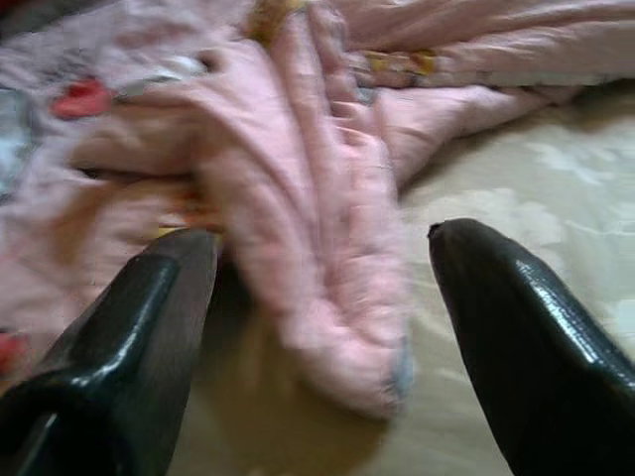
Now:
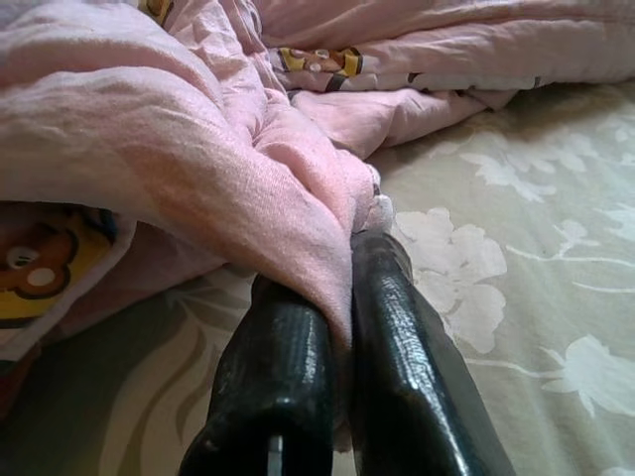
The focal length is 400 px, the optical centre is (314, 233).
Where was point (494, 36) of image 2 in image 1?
[561, 37]
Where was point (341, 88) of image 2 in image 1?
[419, 85]
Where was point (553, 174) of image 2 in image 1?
[612, 161]
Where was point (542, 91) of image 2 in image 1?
[609, 87]
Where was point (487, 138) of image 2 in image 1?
[551, 129]
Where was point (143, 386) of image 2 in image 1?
hidden
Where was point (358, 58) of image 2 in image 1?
[434, 58]
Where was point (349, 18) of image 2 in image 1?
[428, 24]
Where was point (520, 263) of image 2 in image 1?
[578, 234]
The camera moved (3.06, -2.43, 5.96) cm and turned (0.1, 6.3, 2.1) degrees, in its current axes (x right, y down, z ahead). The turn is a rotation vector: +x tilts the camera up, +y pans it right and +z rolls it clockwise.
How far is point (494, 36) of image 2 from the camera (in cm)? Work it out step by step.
Match in image 1: (561, 37)
Lens distortion: small
With the camera's turn undone = (561, 37) rotated by (-0.1, -6.3, -2.1) degrees = (497, 41)
Disparity in y = 41 − 36 = 5 px, too small to triangulate
Estimated depth ≈ 32.6 cm
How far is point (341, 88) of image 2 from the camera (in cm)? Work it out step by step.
Match in image 1: (419, 85)
Lens distortion: small
With the camera's turn undone = (419, 85) rotated by (-0.1, -6.3, -2.1) degrees = (368, 86)
Disparity in x = 368 − 341 = 27 px
Pixels from centre = 368 − 314 = 54 px
Depth = (focal length × move right − pixels from centre × move ahead) / disparity = (400 × 3.06 − 54 × 5.96) / 27 = (1224 − 321.84) / 27 = 902.16 / 27 = 33.4 cm
